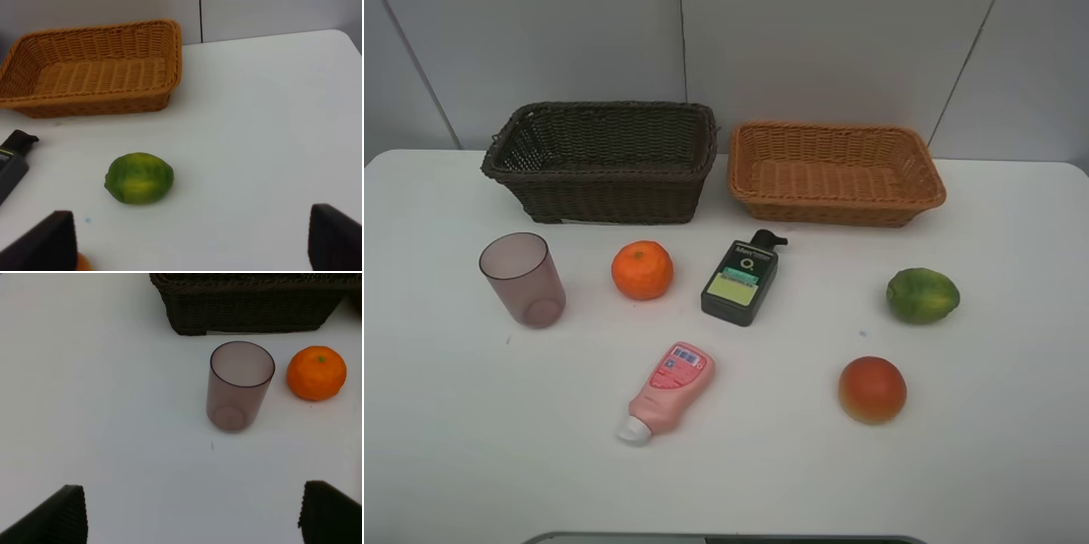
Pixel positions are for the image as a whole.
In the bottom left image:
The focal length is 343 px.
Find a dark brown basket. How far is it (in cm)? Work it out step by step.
Pixel: (249, 307)
Edge pixels: (165, 304), (338, 304)
Apparent span = 338 - 165 = 173 px
Real span ≈ 24.0 cm
Distance from the camera = focal length * real span / apparent span = 343 * 24.0 / 173 = 47.6 cm
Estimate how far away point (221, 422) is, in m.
0.417
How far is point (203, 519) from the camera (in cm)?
37.0
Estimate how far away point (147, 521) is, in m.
0.369
